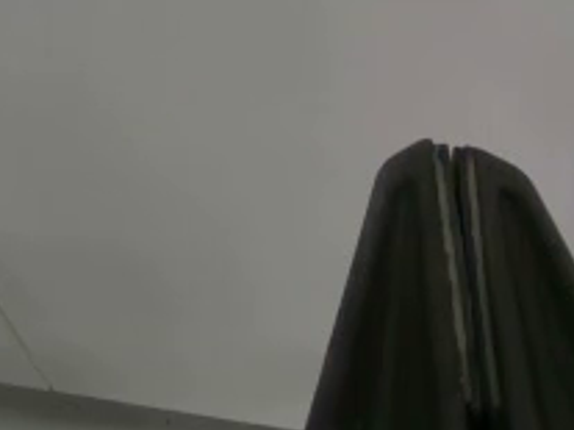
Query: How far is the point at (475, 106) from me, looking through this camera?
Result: 38.6 cm.
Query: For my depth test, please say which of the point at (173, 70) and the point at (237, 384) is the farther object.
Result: The point at (237, 384).
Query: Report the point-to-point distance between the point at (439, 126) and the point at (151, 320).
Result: 26.5 cm.
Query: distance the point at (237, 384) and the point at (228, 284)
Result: 12.0 cm.
